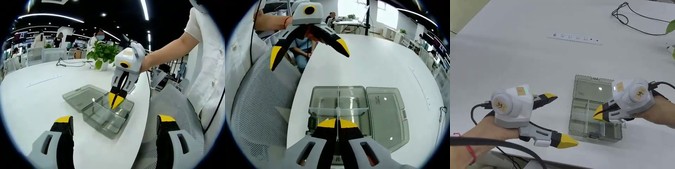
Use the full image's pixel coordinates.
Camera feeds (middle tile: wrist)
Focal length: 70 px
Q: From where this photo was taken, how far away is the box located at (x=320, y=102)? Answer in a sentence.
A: The scene depth at the box located at (x=320, y=102) is 0.187 metres.
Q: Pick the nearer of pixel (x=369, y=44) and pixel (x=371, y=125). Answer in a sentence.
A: Looking at pixel (x=369, y=44) and pixel (x=371, y=125), what sits nearer the lens is pixel (x=371, y=125).
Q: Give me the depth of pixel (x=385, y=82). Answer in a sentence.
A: Pixel (x=385, y=82) has a depth from the camera of 0.220 metres.
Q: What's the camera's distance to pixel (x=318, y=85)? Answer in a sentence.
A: Pixel (x=318, y=85) is at a depth of 0.222 metres.
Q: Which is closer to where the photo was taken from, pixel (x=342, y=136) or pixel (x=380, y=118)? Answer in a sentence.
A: Of pixel (x=342, y=136) and pixel (x=380, y=118), the one in front from the camera's view is pixel (x=342, y=136).
